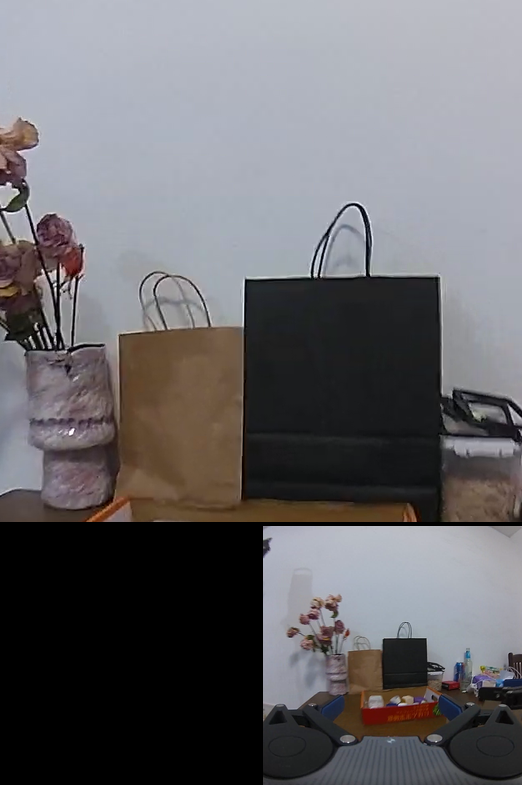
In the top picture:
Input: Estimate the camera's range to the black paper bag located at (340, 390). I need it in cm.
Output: 75.5 cm
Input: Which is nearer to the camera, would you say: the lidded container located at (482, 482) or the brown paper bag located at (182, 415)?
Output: the lidded container
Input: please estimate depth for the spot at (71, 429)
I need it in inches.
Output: 32.7 in
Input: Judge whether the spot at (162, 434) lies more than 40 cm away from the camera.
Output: yep
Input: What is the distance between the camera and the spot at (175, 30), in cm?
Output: 96.7 cm
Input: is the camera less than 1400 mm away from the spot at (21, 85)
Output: yep
